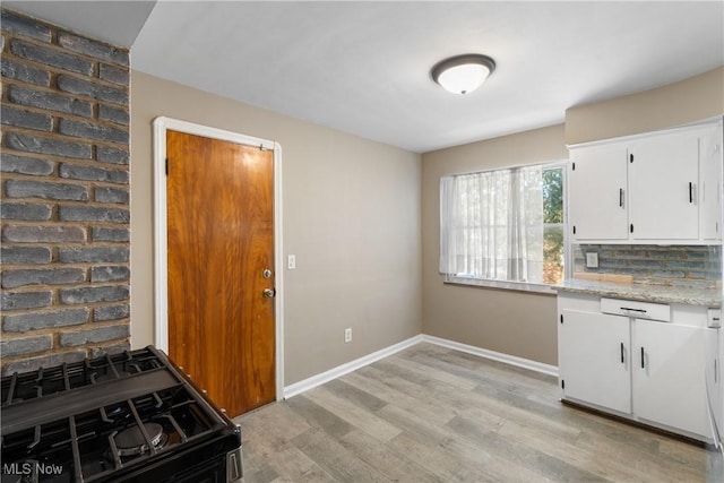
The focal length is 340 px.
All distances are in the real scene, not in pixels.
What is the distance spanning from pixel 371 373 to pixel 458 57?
284 cm

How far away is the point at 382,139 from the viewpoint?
375 cm

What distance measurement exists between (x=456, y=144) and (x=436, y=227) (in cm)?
104

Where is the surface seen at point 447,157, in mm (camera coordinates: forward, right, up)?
(4129, 1049, 1028)

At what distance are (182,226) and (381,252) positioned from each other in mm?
2147

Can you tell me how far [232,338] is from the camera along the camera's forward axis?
8.40 feet

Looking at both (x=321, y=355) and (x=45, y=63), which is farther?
(x=321, y=355)

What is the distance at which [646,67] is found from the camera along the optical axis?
2127 mm

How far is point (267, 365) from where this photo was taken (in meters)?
2.78

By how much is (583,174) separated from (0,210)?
353 cm

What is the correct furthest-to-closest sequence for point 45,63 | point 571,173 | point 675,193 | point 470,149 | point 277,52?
point 470,149, point 571,173, point 675,193, point 277,52, point 45,63

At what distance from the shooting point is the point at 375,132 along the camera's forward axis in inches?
138

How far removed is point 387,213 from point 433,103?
4.84 ft

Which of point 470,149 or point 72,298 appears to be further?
point 470,149

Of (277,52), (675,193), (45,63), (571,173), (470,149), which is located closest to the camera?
(45,63)

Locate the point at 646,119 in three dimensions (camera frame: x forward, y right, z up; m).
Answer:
(2.49, 2.11, 0.91)

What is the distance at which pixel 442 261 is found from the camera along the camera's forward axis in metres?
4.17

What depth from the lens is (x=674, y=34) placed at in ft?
5.85

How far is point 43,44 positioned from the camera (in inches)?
49.9

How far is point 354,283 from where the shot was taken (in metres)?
3.54

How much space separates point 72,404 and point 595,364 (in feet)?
9.94

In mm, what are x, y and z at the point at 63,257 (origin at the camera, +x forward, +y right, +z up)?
(1297, -1150, -61)
